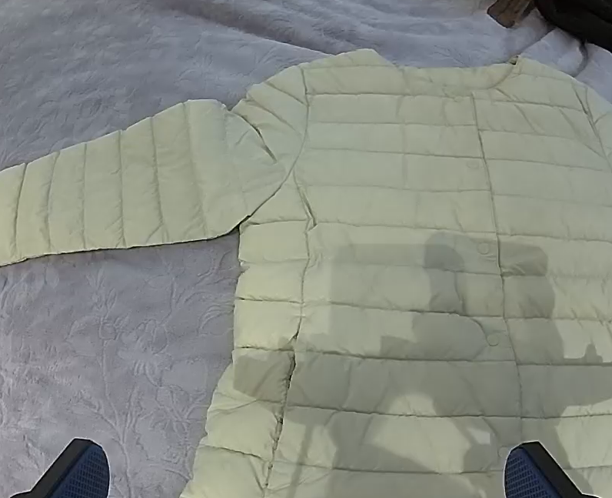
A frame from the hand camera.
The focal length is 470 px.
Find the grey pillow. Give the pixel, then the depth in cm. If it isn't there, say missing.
missing
